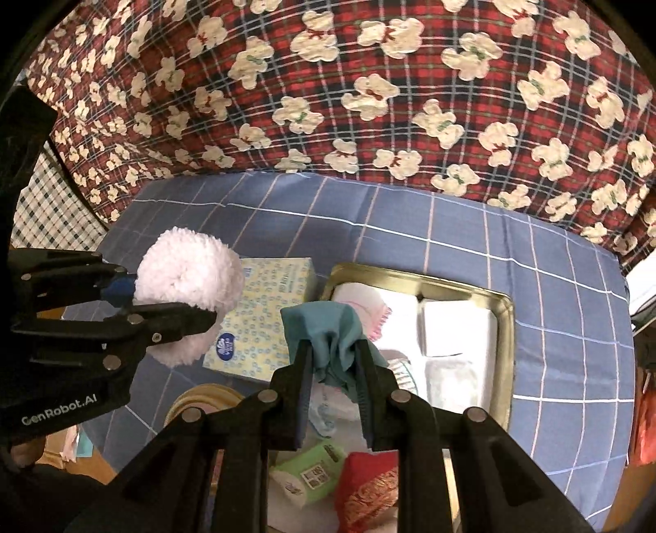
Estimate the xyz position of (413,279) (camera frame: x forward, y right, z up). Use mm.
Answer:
(246, 83, 3)

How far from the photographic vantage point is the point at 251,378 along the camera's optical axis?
0.672 ft

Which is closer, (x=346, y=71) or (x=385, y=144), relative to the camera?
(x=346, y=71)

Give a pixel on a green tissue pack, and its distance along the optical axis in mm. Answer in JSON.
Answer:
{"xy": [312, 472], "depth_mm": 166}

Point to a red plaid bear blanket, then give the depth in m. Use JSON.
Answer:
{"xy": [369, 103], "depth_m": 0.266}

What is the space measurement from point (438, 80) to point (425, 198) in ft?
0.619

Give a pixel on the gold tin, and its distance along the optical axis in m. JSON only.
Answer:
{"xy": [509, 328], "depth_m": 0.202}

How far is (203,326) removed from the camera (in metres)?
0.113

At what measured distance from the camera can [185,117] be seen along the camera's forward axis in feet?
1.048

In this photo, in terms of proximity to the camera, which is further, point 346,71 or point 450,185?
point 450,185

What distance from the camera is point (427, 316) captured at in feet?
0.821

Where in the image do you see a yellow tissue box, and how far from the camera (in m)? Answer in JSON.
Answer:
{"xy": [267, 320], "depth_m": 0.225}

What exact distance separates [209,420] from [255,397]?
19 millimetres

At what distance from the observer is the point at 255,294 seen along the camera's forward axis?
24.1 centimetres

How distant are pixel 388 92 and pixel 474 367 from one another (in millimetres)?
336

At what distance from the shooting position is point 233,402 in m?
0.197

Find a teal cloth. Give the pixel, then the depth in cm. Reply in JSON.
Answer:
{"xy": [328, 332], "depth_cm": 11.2}

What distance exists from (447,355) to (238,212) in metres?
0.369

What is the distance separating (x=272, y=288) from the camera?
0.241 meters

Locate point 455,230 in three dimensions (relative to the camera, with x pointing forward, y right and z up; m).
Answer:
(0.324, 0.178, 0.074)

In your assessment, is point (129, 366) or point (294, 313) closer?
point (129, 366)

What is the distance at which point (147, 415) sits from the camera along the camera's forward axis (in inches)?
9.04
